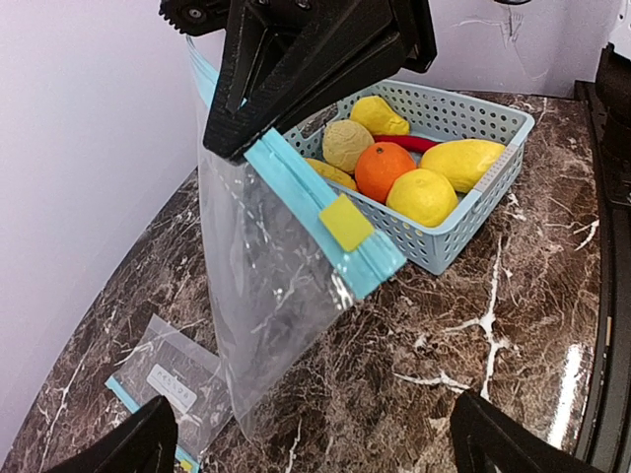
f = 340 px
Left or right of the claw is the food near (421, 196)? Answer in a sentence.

To center on the food near (421, 196), the arm must translate right.

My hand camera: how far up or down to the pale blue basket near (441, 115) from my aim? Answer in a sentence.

In the gripper's own frame, the pale blue basket near (441, 115)'s up/down displacement from the approach line is 2.8 inches up.

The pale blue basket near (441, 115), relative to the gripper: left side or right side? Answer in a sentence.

Measured against the claw, the pale blue basket near (441, 115) lies right.

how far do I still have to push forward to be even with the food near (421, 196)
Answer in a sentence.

Along where the gripper points, the separation between its tips and the food near (421, 196) is 9.3 inches.

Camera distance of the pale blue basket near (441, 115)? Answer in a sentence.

The pale blue basket near (441, 115) appears at a camera distance of 16.3 inches.

